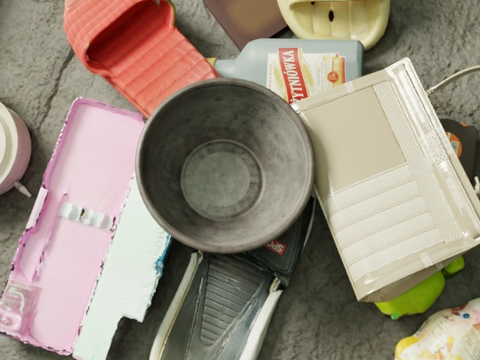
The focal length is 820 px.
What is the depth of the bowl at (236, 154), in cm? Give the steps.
Edges: (135, 165), (314, 165)
Physical span ≈ 15.1 cm
Span in pixels = 314 − 135 = 179 px
Depth = focal length × physical span ÷ span in pixels = 820 × 15.1 ÷ 179 = 69.2 cm
